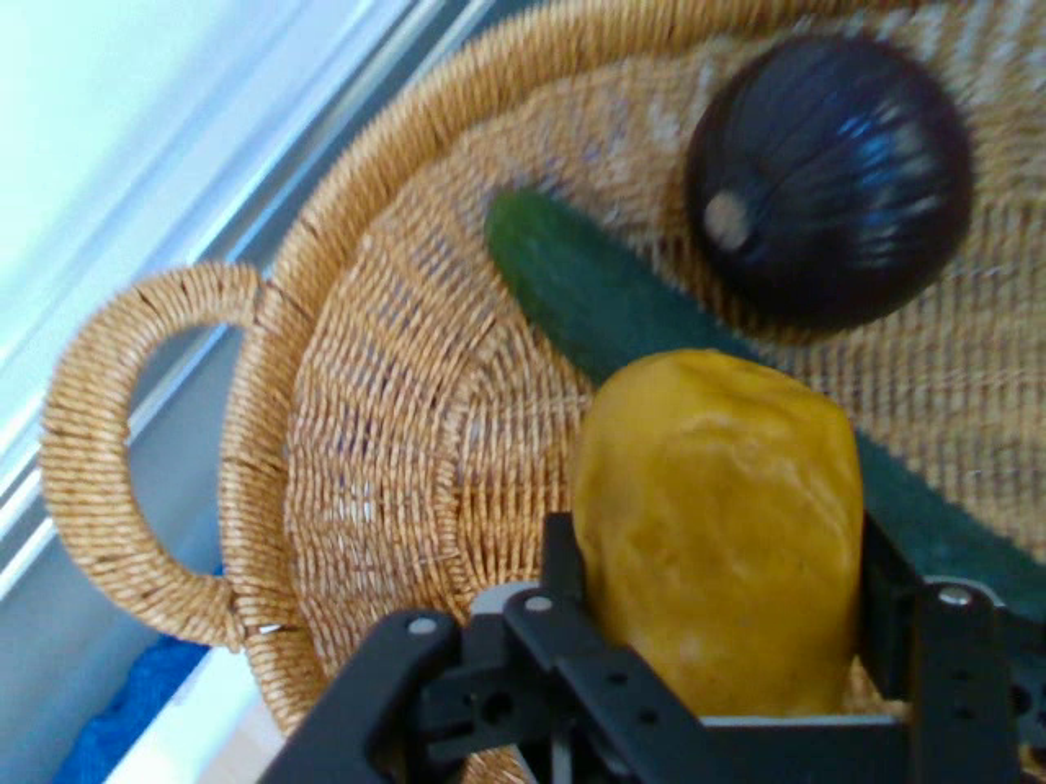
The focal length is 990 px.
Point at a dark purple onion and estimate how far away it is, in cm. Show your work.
Location: (829, 162)
Edges: (739, 72), (921, 290)
Apparent size = sqrt((921 - 739)**2 + (290 - 72)**2) = 284 px
Real size ~ 7.8 cm
Depth = focal length * real size / apparent size = 990 * 7.8 / 284 = 27.2 cm
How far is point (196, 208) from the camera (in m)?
0.42
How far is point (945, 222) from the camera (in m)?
0.26
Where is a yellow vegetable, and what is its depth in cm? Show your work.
Location: (716, 482)
Edges: (577, 533), (860, 533)
Apparent size = 860 - 577 = 283 px
Real size ~ 4.4 cm
Depth = focal length * real size / apparent size = 990 * 4.4 / 283 = 15.4 cm
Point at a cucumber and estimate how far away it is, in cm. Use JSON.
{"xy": [579, 285], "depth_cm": 29.7}
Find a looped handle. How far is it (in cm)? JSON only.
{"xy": [103, 530], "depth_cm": 24.3}
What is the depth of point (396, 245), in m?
0.32
